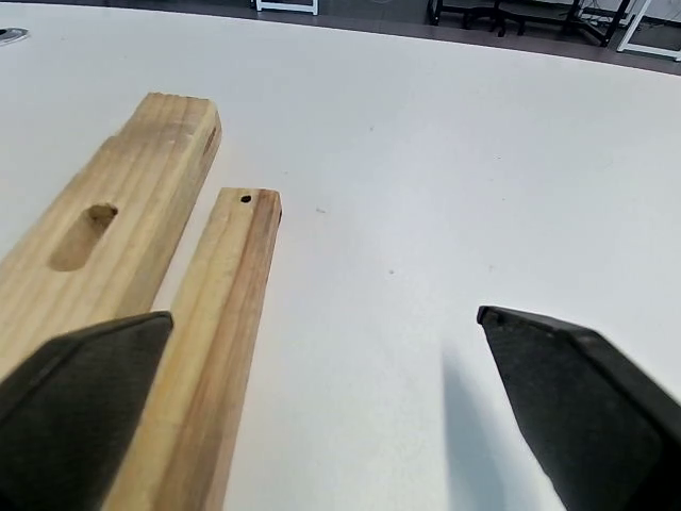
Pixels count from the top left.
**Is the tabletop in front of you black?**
No, the tabletop is white.

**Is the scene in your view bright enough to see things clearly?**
Yes, it is brightly lit, with the pale surface looking almost washed out in places.

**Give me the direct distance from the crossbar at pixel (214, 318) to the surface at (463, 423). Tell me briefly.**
The 3D distance between the crossbar at pixel (214, 318) and the surface at (463, 423) comes to 3.6 inches.

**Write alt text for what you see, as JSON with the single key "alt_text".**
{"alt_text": "Two pieces of wood, one with a rounded slot and one with a small hole near its end, lie on a table between two dark gripper fingers."}

